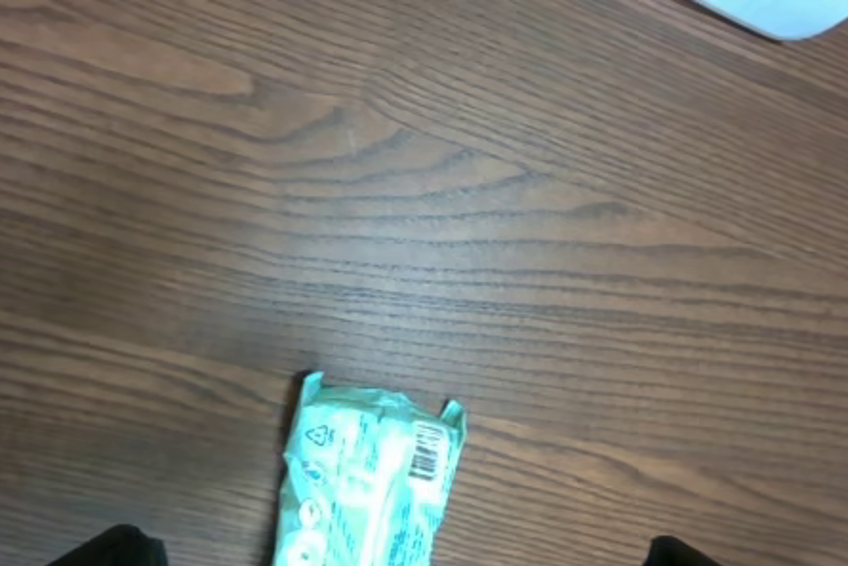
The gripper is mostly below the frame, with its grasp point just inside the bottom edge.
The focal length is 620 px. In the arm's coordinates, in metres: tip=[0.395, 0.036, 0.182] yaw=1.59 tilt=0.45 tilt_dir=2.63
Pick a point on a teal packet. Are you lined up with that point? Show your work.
Teal packet: at (370, 454)
Spot straight below the gripper: (298, 393)
Gap right in the image ≈ 0.030 m
Gap up in the image ≈ -0.026 m
Image right, in the arm's axes = (cos(yaw), sin(yaw)) = (cos(1.59), sin(1.59)) = (-0.019, 1.000)
Image up, in the arm's axes = (-sin(yaw), cos(yaw)) = (-1.000, -0.019)
Move = gap right × image right + gap up × image up = 0.030 × (-0.019, 1.000) + (-0.026) × (-1.000, -0.019) = (0.025, 0.030) m
Goal = tip + move = (0.395, 0.036) + (0.025, 0.030) = (0.420, 0.066) m
Distance to move = √(0.025² + 0.030²) = 0.039 m
Lined up (within 0.02 m)? 0.039 ≥ 0.02, so no
